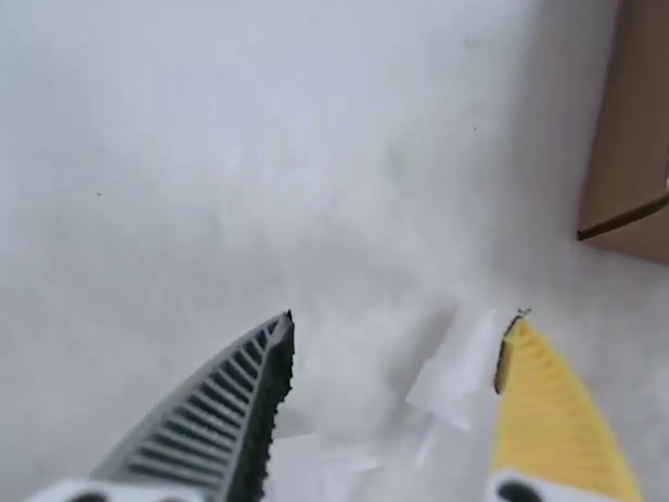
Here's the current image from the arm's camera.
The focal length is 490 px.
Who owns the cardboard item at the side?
I can't tell who owns it from the photo.
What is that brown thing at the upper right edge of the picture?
Part of a cardboard box
Which has the lower depth value, the surface at [473, 37] or the pale scrap at pixel [455, 367]? Reply in plain English.
Between the surface at [473, 37] and the pale scrap at pixel [455, 367], the one closer to the camera is the pale scrap at pixel [455, 367].
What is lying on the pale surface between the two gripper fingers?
Some white, paper-like scraps are lying on the surface between the fingers.
Is the white table at pixel [202, 123] more distant from the camera than 130 millimetres?
yes
how far the surface at [473, 37] from the white table at pixel [202, 123]
Give it in mm. Reply in plain English.
Going straight from the surface at [473, 37] to the white table at pixel [202, 123] covers 121 millimetres.
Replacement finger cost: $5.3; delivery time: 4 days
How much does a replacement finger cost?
A replacement finger costs $5.3.
Depth estimate for the surface at [496, 20], please. Give it in mm. Reply in plain English.
From the viewpoint of this photo, the surface at [496, 20] is 212 millimetres away.
